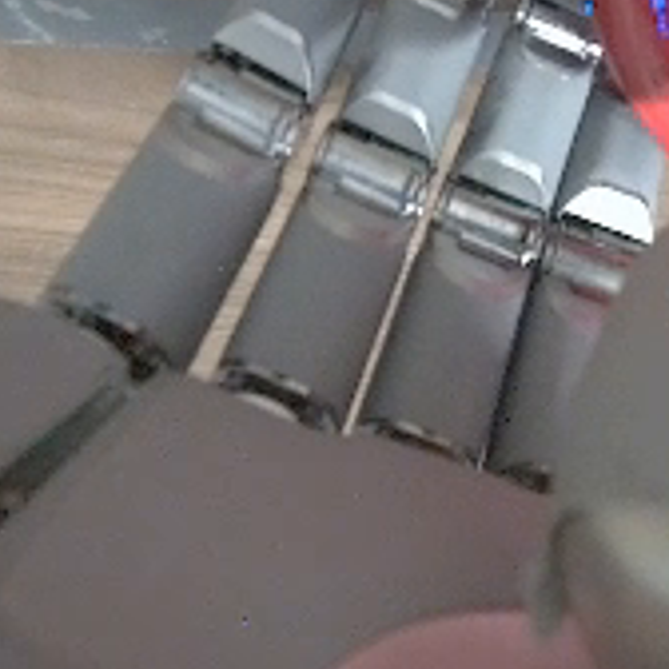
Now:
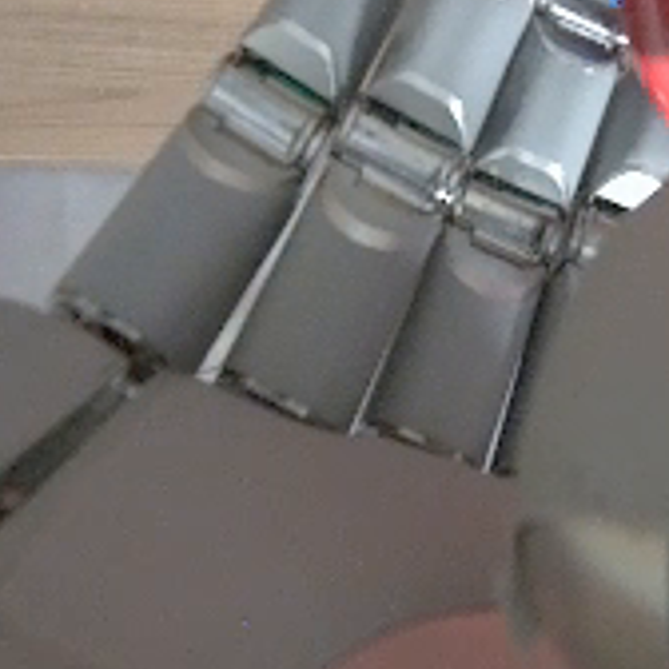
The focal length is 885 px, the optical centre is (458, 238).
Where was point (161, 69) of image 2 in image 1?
hidden
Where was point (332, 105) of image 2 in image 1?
moved
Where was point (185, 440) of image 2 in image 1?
on the gripper
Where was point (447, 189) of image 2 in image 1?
moved
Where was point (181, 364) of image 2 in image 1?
on the gripper
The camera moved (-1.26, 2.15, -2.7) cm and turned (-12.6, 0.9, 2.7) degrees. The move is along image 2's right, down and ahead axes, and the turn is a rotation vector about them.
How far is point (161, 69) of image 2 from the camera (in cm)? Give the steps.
Match in image 1: hidden, so can't triangulate
Depth ≈ 34.7 cm
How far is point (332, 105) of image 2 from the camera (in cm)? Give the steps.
Match in image 1: it moved, so can't triangulate
Depth ≈ 10.5 cm
